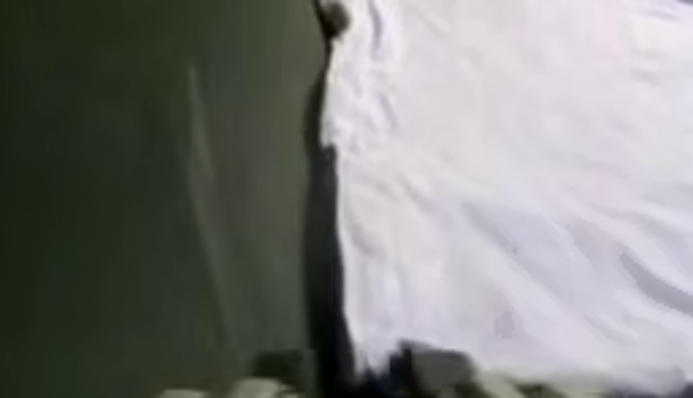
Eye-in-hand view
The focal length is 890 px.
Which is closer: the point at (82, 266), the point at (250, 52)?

point at (82, 266)

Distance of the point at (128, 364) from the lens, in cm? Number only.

22.3

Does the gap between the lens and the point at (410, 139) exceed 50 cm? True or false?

false

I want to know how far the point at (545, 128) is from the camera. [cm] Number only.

37.0

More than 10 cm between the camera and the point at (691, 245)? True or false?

true

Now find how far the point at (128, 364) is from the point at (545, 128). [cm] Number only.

21.2

